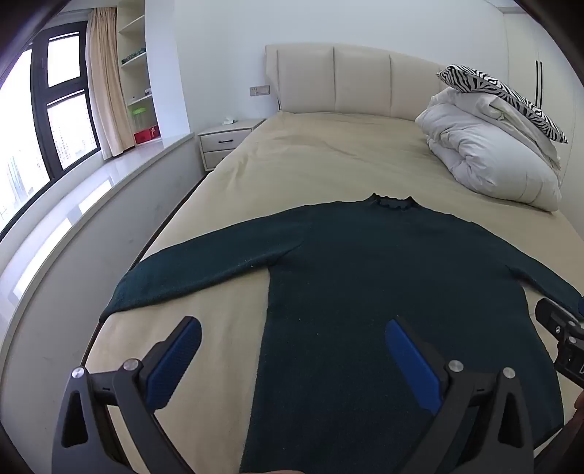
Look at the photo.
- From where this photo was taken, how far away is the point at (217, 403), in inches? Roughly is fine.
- 7 in.
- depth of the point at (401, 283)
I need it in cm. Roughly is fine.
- 28 cm.
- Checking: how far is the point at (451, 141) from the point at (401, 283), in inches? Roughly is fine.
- 26 in.
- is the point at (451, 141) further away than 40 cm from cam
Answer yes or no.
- Yes.
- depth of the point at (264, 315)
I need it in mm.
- 273 mm.
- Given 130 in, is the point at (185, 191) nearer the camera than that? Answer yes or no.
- Yes.
